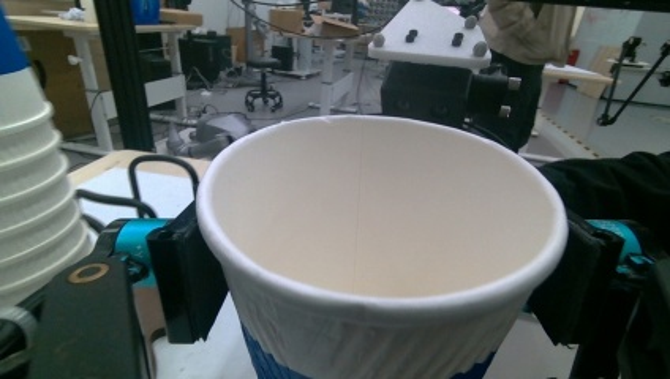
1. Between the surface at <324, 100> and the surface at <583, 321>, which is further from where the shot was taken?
The surface at <324, 100>.
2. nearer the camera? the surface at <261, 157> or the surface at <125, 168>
The surface at <261, 157>.
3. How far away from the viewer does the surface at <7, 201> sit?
~15.1 centimeters.
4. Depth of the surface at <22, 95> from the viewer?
~15.3 centimeters.
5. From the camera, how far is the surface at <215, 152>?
~191.8 centimeters.
